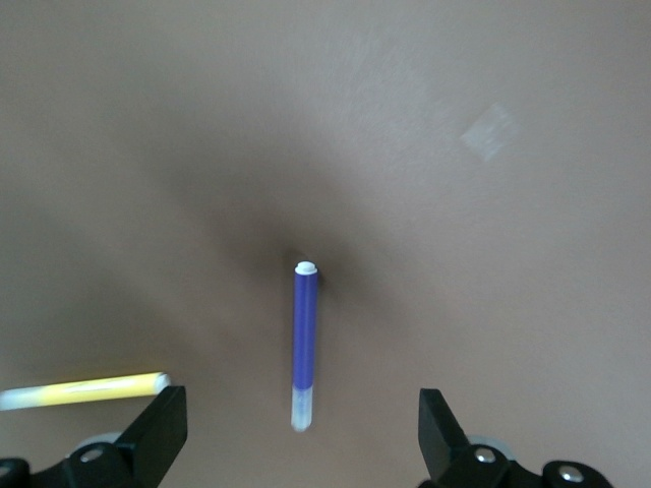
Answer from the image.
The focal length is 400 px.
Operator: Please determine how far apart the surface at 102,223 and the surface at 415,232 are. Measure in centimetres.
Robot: Close to 21.8 cm.
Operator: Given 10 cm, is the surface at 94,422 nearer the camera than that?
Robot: no
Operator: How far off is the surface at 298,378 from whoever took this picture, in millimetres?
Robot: It's roughly 293 mm from the lens.
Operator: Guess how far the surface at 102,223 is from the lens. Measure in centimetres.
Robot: Its depth is about 27.5 cm.
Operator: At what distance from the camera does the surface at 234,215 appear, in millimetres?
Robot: Looks like 269 mm.
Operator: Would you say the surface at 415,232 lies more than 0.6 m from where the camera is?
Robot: no
